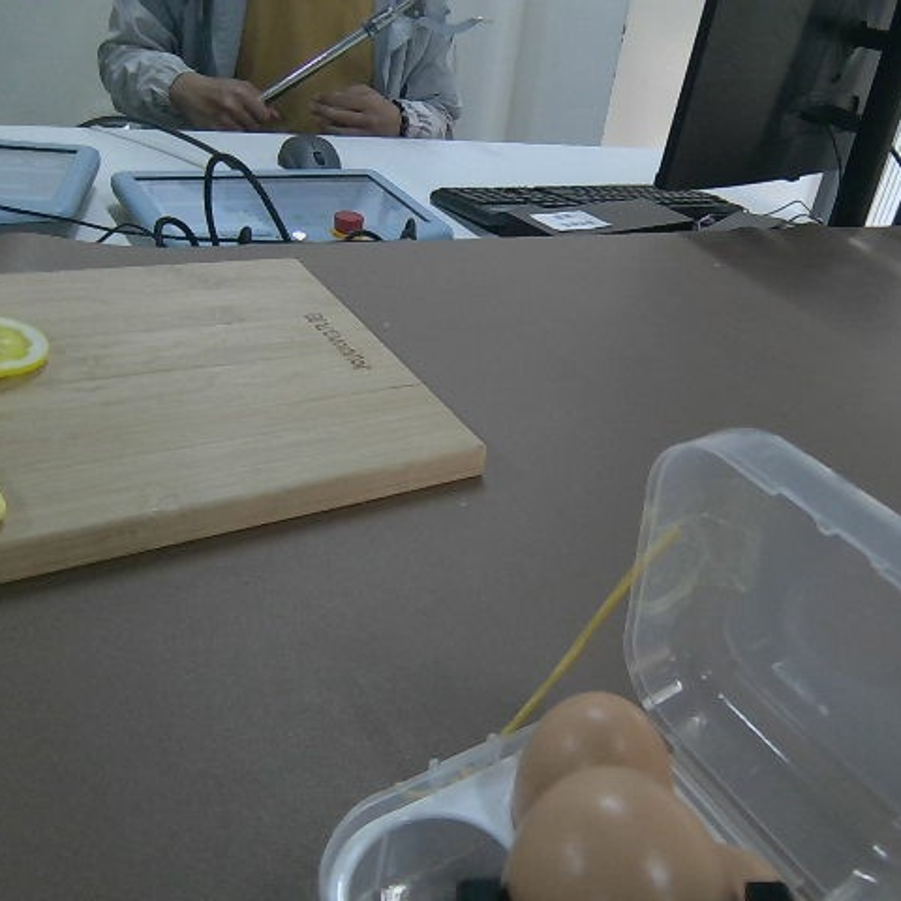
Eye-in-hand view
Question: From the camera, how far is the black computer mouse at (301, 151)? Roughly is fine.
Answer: 113 cm.

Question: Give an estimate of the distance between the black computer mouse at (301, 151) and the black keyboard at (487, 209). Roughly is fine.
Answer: 28 cm.

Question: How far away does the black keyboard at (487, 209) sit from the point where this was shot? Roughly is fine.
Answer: 103 cm.

